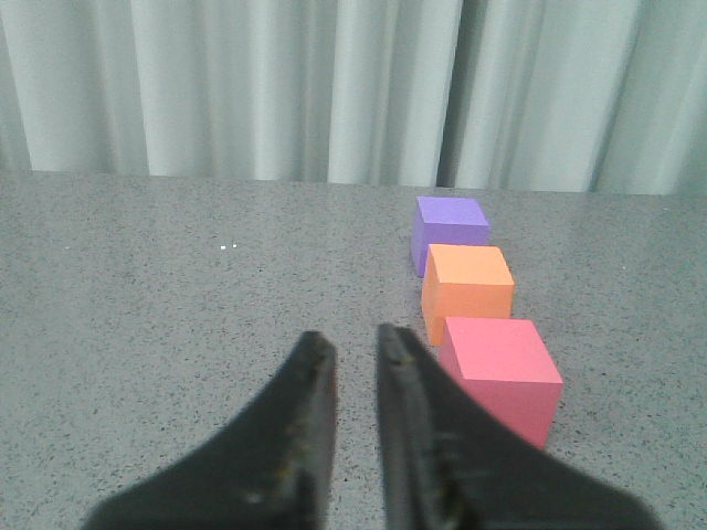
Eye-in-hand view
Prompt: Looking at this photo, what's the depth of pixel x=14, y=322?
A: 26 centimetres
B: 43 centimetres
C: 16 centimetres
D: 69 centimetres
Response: B

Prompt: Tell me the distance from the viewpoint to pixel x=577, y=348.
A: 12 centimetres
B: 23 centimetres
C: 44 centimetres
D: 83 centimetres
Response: C

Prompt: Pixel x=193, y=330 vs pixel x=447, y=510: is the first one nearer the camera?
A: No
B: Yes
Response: A

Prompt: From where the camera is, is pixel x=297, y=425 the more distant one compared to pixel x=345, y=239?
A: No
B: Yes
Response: A

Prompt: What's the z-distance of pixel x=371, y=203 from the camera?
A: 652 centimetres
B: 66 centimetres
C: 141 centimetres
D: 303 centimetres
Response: B

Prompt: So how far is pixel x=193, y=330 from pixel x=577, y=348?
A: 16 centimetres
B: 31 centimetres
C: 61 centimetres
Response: B

